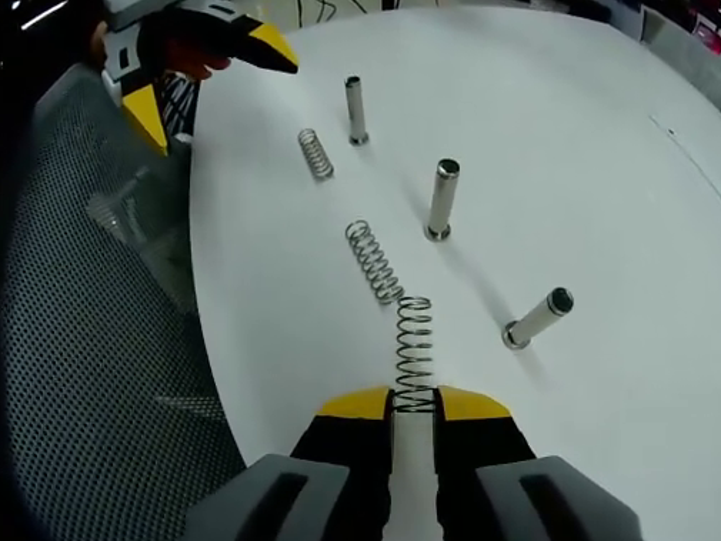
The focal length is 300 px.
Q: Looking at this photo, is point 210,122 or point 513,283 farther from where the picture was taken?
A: point 210,122
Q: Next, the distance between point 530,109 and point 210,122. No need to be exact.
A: 36 cm
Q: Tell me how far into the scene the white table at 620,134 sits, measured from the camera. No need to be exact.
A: 23 cm
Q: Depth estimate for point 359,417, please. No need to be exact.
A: 9 cm
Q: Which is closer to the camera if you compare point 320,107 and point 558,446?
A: point 558,446
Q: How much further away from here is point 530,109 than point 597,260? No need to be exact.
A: 8 cm
